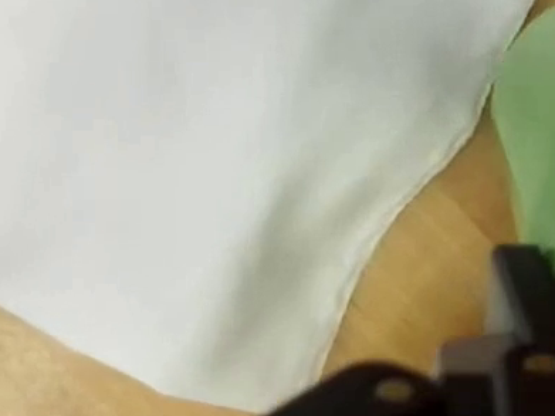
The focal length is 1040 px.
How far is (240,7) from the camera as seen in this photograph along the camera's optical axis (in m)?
0.318

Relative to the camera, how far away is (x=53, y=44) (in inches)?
12.48

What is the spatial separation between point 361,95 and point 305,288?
6.6 centimetres

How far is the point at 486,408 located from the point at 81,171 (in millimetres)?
220

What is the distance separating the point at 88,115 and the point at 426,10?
0.358ft

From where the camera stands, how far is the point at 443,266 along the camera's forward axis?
0.350m

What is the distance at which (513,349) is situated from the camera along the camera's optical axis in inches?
5.20

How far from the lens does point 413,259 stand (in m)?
0.348

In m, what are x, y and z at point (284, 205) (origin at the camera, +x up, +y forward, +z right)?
(0.001, 0.334, 0.003)

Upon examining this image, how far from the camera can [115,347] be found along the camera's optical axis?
0.338 metres

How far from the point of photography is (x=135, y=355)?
1.111 ft

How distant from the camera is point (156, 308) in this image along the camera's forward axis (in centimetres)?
33.6

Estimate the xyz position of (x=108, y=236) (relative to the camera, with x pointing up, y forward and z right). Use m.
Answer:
(-0.009, 0.330, -0.052)

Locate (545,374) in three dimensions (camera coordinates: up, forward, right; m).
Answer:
(-0.020, 0.123, 0.032)

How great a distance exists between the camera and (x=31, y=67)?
1.043 ft
